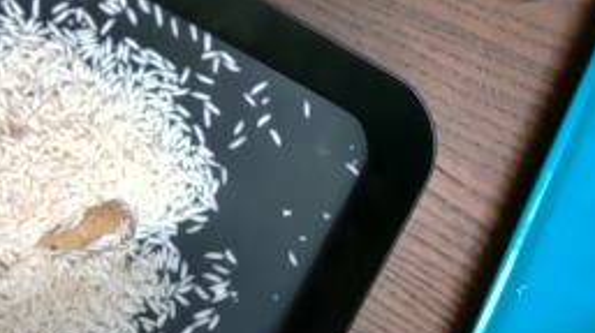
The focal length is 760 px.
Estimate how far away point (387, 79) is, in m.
0.24
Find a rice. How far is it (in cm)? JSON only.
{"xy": [28, 126], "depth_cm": 25.4}
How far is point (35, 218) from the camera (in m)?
0.26
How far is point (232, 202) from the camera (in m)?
0.27
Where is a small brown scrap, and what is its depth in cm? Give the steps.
Position in the image: (105, 218)
Edge pixels: (41, 248), (128, 209)
Size in the image = √((128 − 41)² + (248 − 209)²) = 95 px
Actual size ≈ 3.2 cm
Depth = focal length × actual size ÷ size in the image = 760 × 3.2 ÷ 95 = 25.6 cm
